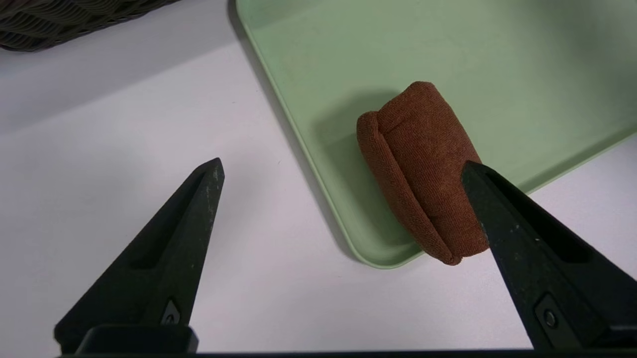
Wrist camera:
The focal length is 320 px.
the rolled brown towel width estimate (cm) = 7.2
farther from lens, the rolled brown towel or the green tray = green tray
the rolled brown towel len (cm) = 12.0
